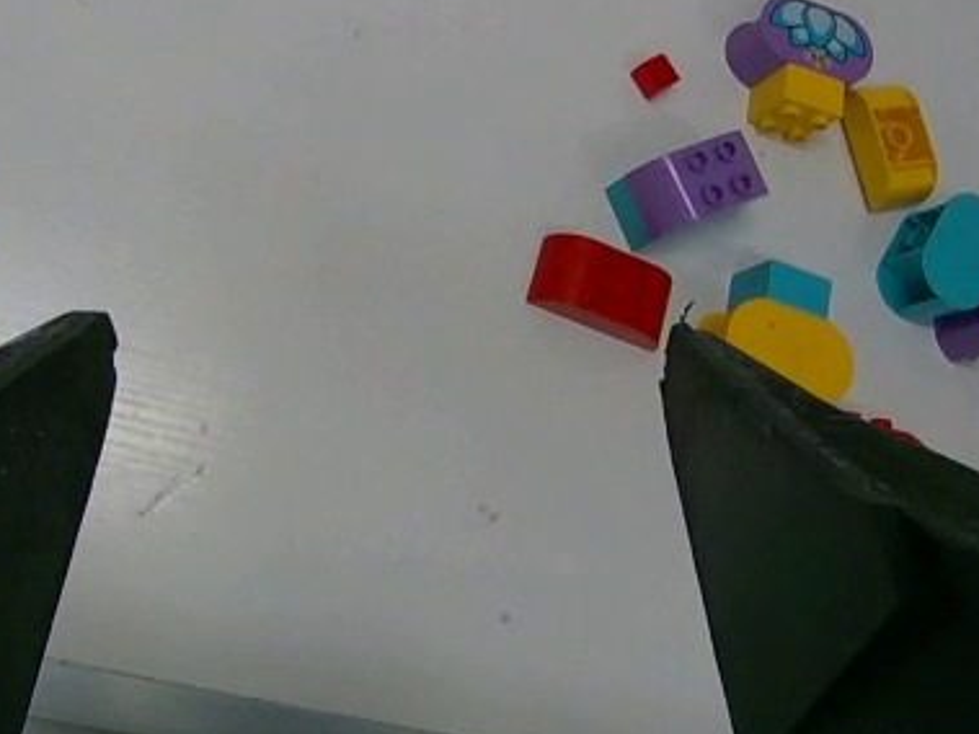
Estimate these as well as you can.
Input: Would a person facing the camera need to reach to their left to get the yellow block located at x=892, y=146?
A. no
B. yes
Output: B.
Input: With y pointing up, when moving the mouse from the yellow block located at x=892, y=146 to the purple block located at x=804, y=34, is the vertical offset positive or negative?
A. positive
B. negative
Output: A.
